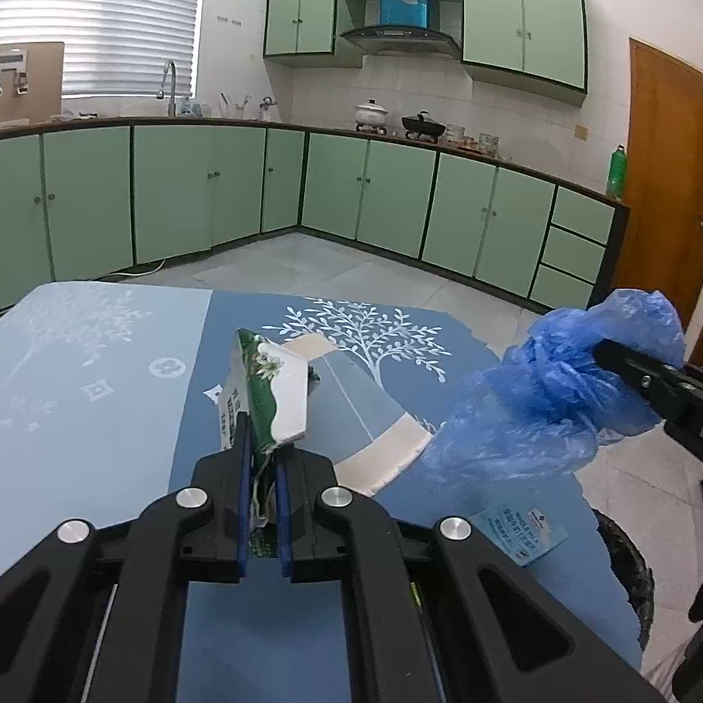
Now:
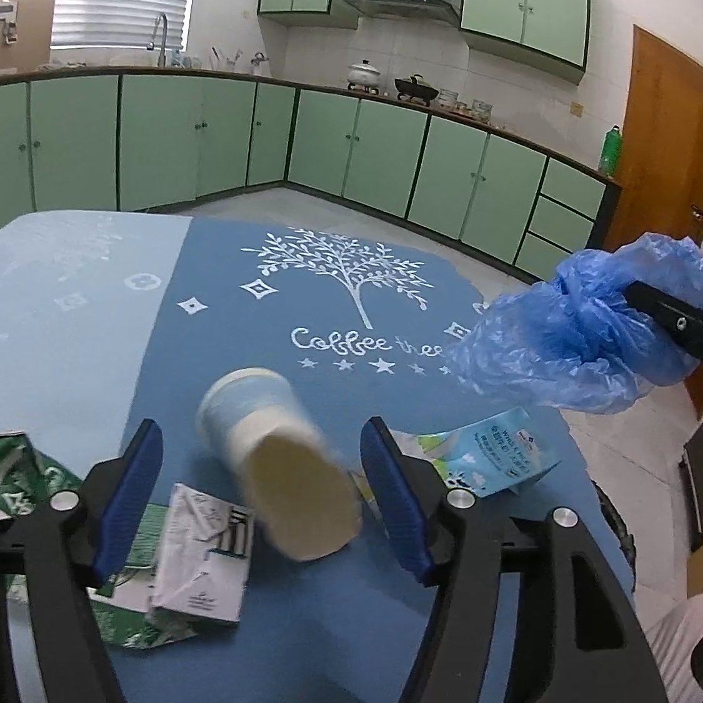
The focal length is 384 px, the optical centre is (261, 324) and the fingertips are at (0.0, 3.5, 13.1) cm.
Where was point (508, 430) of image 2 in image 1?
[520, 511]
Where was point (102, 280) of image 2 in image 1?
[126, 365]
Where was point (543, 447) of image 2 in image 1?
[553, 524]
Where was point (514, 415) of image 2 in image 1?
[527, 494]
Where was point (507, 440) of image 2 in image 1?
[519, 521]
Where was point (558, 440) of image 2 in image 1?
[567, 509]
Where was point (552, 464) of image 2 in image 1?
[560, 540]
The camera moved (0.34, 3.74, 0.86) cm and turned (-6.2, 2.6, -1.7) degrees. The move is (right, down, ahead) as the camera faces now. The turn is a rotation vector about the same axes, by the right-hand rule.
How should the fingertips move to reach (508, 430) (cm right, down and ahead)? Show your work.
In image 1: (520, 511)
Lens distortion: too large to triangulate
Depth by eye ≈ 18.3 cm
Right of the camera ≈ 14.3 cm
Down from the camera ≈ 6.1 cm
Offset = (right, down, depth) - fingertips = (14.3, 6.1, 18.3) - (0.0, 3.5, 13.1) = (14.3, 2.6, 5.2) cm
Is that point where the fingertips would close? no
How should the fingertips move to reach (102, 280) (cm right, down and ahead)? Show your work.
In image 1: (126, 365)
Lens distortion: too large to triangulate
Depth by eye ≈ 32.2 cm
Right of the camera ≈ -14.3 cm
Down from the camera ≈ -4.0 cm
Offset = (right, down, depth) - fingertips = (-14.3, -4.0, 32.2) - (0.0, 3.5, 13.1) = (-14.3, -7.5, 19.1) cm
Is that point where the fingertips would close? no
